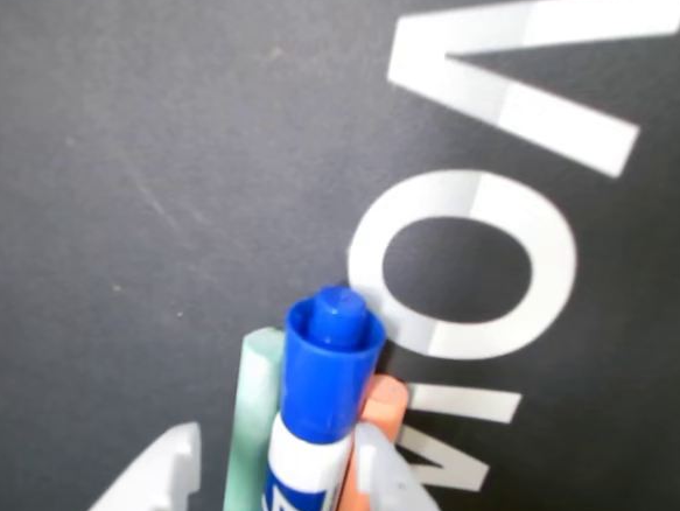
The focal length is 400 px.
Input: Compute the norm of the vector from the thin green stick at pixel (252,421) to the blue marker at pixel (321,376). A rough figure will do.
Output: My estimate is 1 inch.
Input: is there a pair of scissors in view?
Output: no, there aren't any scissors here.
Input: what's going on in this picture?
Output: a marker and two chalk-like sticks are bunched together between pale gripper fingers, over a dark surface with big printed letters.
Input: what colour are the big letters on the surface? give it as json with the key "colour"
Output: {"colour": "white"}
